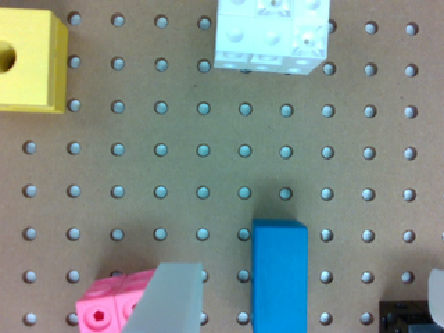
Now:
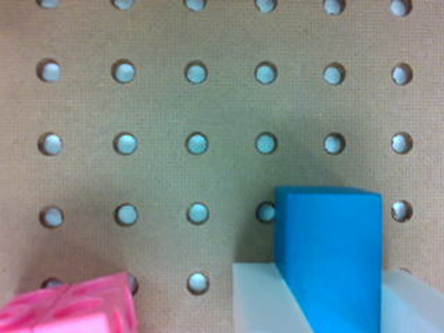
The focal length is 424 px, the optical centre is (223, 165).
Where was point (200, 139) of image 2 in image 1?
[205, 189]
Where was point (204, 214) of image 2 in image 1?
[206, 234]
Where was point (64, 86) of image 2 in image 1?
[126, 158]
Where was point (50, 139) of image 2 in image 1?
[117, 188]
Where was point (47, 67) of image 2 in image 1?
[116, 146]
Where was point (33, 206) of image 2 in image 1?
[107, 228]
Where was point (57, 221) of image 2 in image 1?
[120, 236]
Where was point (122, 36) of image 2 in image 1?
[160, 129]
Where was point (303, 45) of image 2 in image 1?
[267, 134]
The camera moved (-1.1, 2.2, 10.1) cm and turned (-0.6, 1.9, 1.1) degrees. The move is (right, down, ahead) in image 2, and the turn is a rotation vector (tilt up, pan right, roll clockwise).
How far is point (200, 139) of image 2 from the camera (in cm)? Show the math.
Match in image 1: (205, 189)
Lens distortion: small
Corrected for the turn = (205, 189) rotated by (0.6, -1.9, -1.1) degrees = (191, 185)
Disparity in y = 185 - 139 = 46 px
Pixels from centre = 185 - 165 = 20 px
Depth = (focal length * move down - pixels from centre * move ahead) / disparity = (424 * 2.2 - 20 * 10.1) / 46 = (932.8 - 202) / 46 = 730.8 / 46 = 15.9 cm
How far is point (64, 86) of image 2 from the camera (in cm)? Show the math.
Match in image 1: (126, 158)
Lens distortion: small
Corrected for the turn = (126, 158) rotated by (0.6, -1.9, -1.1) degrees = (111, 155)
Disparity in y = 155 - 86 = 69 px
Pixels from centre = 155 - 165 = -10 px
Depth = (focal length * move down - pixels from centre * move ahead) / disparity = (424 * 2.2 - (-10) * 10.1) / 69 = (932.8 - (-101)) / 69 = 1033.8 / 69 = 15.0 cm
